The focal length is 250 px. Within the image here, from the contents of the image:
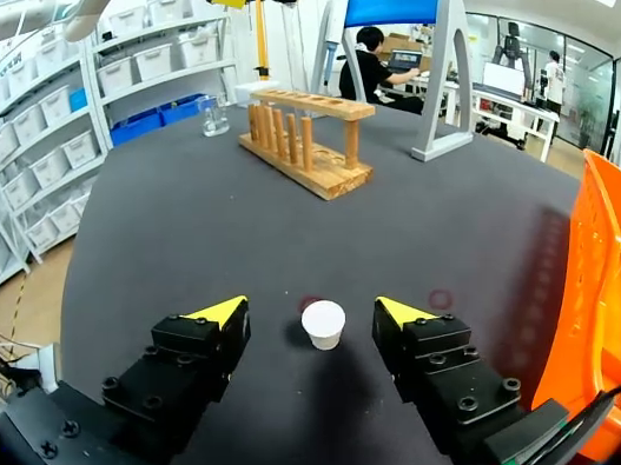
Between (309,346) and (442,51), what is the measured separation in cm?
35.0

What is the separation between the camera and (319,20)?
84.34 inches

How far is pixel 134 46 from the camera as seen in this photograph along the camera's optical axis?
123.6 centimetres

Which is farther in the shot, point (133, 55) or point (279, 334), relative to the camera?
point (133, 55)

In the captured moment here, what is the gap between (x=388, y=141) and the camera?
36.0cm

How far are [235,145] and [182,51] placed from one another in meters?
1.671

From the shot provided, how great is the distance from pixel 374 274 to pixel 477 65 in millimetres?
6145

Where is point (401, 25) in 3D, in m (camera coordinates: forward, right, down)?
(2.752, 1.473, -3.289)

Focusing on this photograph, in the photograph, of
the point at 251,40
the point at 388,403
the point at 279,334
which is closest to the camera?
the point at 388,403

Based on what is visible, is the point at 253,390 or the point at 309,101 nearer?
the point at 253,390

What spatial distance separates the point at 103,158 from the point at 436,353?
83.13 inches

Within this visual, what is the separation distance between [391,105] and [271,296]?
1.809 metres

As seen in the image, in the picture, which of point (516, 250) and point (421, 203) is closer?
point (516, 250)

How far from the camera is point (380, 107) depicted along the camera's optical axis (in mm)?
552

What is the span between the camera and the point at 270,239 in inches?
8.20

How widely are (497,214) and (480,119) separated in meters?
3.220

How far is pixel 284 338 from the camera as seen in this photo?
0.459ft

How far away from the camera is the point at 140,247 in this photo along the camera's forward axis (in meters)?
0.209

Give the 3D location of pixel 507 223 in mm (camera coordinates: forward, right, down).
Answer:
(192, 197, -5)

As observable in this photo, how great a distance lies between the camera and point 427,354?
65 mm

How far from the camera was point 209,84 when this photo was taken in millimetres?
1958

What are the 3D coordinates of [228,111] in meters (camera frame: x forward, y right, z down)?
(0.656, -0.251, -0.361)

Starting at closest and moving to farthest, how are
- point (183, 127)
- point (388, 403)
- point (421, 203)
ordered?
point (388, 403), point (421, 203), point (183, 127)
